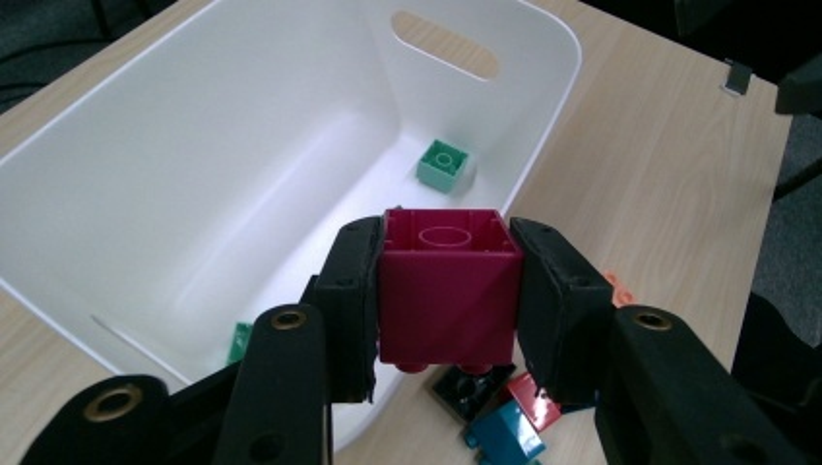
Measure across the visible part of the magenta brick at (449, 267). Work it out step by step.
Real span ≈ 3.5 cm
Edge pixels: (448, 362), (451, 209)
Apparent span = √((451 − 448)² + (362 − 209)²) = 153 px
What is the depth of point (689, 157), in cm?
38.9
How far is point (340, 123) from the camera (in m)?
0.37
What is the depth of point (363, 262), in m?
0.08
